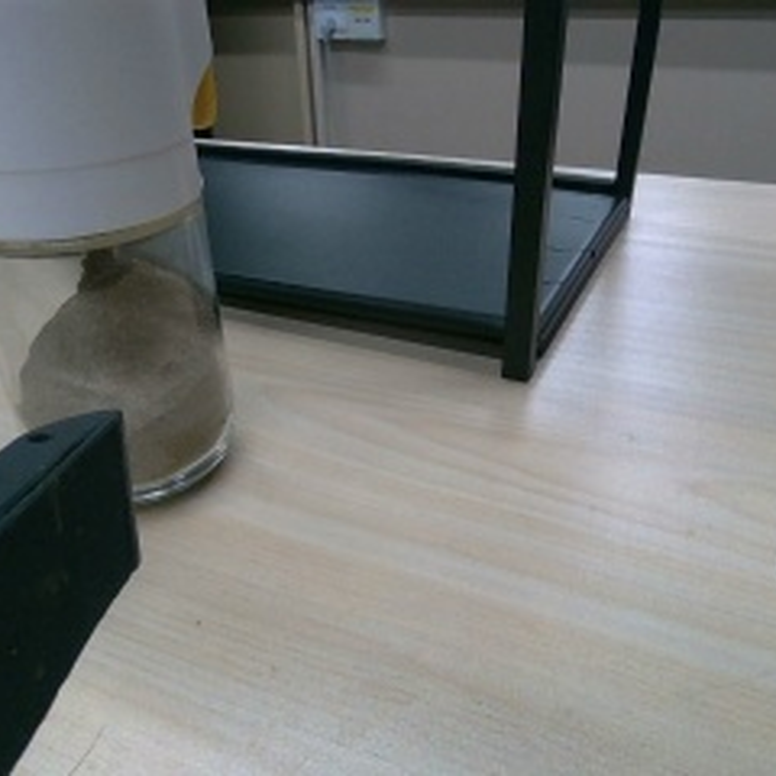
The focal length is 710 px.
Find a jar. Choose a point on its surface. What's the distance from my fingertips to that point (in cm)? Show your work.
Where the fingertips would meet: at (446, 429), depth ≈ 11.2 cm
Jar: at (98, 308), depth ≈ 21.6 cm
Ahead = object depth − fingertip depth = 21.6 − 11.2 = 10.4 cm
Right of the fingertips ≈ -9.9 cm
Down from the fingertips ≈ -3.1 cm
Straight-line distance = √(ahead² + right² + down²) = √(10.4² + (-9.9)² + (-3.1)²) = 14.7 cm
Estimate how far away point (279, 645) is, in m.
0.20
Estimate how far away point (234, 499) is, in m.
0.26
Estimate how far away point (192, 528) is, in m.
0.24
